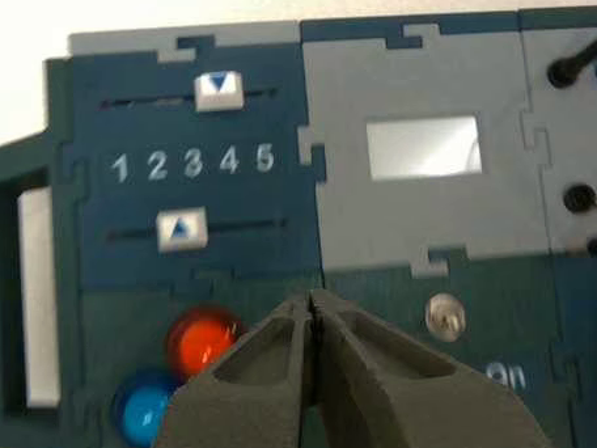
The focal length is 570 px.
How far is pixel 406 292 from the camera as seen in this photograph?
238 mm

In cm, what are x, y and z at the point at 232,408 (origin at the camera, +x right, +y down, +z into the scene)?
(-0.9, 2.6, 8.0)

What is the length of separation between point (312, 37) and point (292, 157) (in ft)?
0.177

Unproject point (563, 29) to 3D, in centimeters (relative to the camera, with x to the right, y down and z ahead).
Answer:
(11.8, -8.7, 25.7)

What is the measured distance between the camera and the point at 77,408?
0.716ft

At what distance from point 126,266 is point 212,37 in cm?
10.3

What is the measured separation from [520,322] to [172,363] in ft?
0.474

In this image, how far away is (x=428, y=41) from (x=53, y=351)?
0.246 metres

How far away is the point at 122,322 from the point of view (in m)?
0.223

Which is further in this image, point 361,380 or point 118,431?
point 118,431

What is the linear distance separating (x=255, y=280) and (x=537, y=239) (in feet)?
0.397

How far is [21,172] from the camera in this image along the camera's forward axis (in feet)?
0.738

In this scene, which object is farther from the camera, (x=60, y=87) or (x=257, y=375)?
(x=60, y=87)

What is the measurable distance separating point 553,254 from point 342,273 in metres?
0.091

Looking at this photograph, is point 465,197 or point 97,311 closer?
point 97,311

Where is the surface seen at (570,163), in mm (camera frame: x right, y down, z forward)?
(118, -27, 251)

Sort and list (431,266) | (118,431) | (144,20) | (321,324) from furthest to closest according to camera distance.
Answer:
(144,20)
(431,266)
(118,431)
(321,324)

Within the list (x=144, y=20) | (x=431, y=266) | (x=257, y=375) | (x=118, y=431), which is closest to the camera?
(x=257, y=375)

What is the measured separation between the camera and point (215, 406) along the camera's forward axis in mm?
80

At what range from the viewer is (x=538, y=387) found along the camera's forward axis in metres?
0.240

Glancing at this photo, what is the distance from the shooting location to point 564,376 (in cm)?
24.2

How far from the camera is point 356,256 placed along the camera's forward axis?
0.778 feet

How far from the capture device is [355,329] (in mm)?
113
